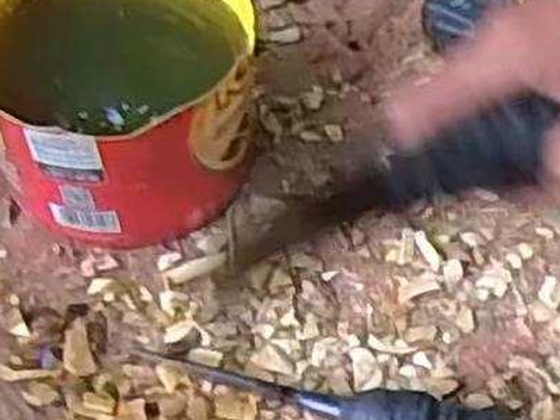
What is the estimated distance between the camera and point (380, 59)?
0.64 m

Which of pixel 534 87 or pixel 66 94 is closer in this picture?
pixel 534 87

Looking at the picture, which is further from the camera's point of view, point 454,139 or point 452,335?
point 452,335

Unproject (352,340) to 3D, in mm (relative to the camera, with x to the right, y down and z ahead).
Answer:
(37, 68, 512)

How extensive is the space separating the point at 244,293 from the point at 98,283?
0.08 meters

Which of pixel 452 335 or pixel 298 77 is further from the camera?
pixel 298 77

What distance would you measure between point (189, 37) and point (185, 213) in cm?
10.2

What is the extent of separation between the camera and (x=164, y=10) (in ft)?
1.89

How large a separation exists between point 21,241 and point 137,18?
14.0cm

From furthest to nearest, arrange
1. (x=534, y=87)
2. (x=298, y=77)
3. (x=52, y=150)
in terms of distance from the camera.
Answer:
1. (x=298, y=77)
2. (x=52, y=150)
3. (x=534, y=87)

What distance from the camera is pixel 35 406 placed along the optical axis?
491 mm

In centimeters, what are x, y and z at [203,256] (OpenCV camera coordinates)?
(-4.1, 2.6, 54.6)

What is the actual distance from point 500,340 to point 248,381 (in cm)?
13.5

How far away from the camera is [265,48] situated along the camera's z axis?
645mm

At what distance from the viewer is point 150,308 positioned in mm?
525

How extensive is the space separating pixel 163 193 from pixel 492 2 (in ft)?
0.83

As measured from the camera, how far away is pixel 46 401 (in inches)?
19.43

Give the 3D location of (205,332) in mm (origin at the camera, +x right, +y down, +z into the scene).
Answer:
(-39, 63, 516)

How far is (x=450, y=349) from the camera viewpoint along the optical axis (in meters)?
0.51

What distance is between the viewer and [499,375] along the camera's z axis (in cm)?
50.1

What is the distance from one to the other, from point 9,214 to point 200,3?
6.31 inches

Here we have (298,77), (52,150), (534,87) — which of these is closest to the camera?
(534,87)

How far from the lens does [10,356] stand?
507 mm
